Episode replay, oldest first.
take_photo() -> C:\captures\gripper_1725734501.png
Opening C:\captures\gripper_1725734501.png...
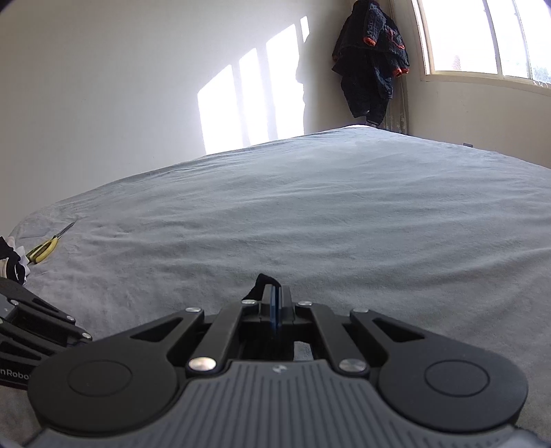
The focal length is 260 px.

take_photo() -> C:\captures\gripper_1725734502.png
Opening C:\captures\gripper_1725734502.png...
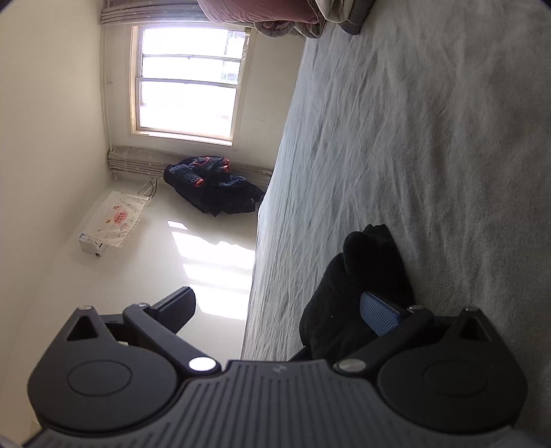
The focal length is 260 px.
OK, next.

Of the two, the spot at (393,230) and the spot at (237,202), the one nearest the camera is the spot at (393,230).
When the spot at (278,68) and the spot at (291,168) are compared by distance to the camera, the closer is the spot at (291,168).
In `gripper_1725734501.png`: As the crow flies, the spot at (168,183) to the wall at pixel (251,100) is 1.224 m.
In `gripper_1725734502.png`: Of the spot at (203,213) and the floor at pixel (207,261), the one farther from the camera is the spot at (203,213).
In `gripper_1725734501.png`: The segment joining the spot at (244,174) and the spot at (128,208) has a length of 0.304 m.
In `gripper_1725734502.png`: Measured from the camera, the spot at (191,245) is 2.503 m away.
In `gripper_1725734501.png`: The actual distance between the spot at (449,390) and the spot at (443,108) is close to 2.328 m.
